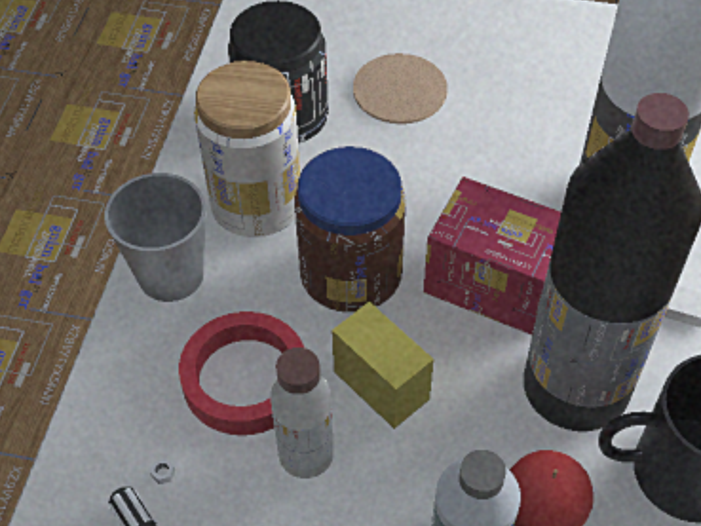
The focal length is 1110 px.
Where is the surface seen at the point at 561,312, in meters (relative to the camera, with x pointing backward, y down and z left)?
(-0.768, 0.034, -0.147)

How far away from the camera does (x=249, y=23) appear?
995 millimetres

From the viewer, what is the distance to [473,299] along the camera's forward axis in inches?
36.32

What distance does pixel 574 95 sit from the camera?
1.090 meters

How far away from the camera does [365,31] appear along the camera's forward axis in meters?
1.146

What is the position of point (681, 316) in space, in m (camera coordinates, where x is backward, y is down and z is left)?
(-0.924, 0.044, -0.277)

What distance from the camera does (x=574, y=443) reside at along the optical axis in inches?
33.98

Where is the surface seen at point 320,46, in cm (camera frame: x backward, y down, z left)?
(-99.2, -19.0, 2.6)

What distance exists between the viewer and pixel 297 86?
0.990m

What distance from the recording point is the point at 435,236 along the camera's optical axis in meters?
0.889

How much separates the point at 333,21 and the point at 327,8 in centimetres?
2.1

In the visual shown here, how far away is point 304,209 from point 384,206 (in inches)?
2.42

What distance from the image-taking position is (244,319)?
0.907m

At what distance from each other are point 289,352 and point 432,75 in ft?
1.434

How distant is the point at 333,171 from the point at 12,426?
1.205 m

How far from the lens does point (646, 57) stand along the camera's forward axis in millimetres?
814
